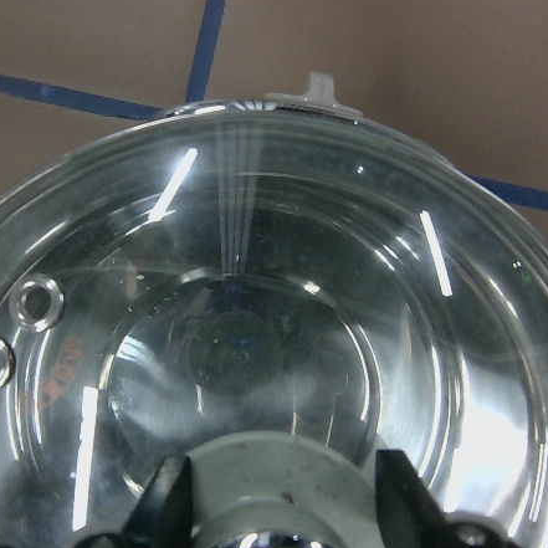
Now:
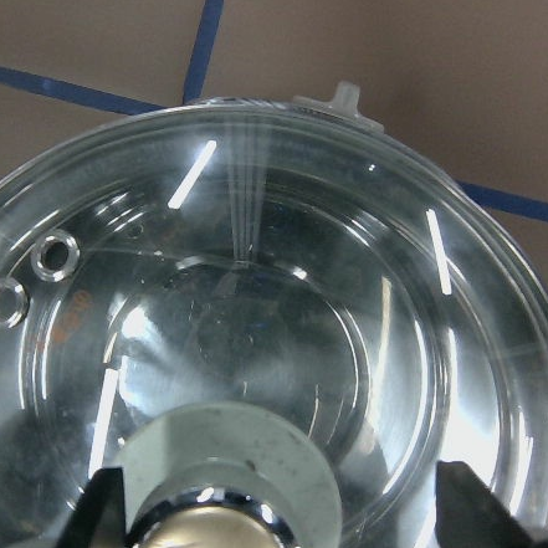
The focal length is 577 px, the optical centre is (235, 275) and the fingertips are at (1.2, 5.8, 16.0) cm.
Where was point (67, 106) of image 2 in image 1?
[68, 113]
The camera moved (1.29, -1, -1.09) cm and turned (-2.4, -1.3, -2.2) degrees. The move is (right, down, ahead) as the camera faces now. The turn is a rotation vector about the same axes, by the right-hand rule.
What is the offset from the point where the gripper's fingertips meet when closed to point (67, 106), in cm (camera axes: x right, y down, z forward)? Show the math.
Match in image 1: (68, 113)
Lens distortion: small
With the camera's turn undone = (68, 113) rotated by (2.4, 1.3, 2.2) degrees = (87, 82)
Shift in y = 82 - 106 = -24 px
Pixels from centre = 82 - 275 = -193 px
Depth = (focal length · move down - pixels from centre · move ahead) / shift = (577 · (-1) - (-193) · (-1.09)) / (-24) = (-577 - 210.37) / (-24) = -787.37 / (-24) = 32.8 cm
Right of the camera = (x - centre x) · depth / focal length = (67 - 235) · 32.8 / 577 = -9.6 cm
Down from the camera = (y - centre y) · depth / focal length = (106 - 275) · 32.8 / 577 = -9.6 cm
Offset = (right, down, depth) - fingertips = (-9.6, -9.6, 32.8) - (1.2, 5.8, 16.0) = (-10.8, -15.4, 16.8) cm
Between the fingers? no
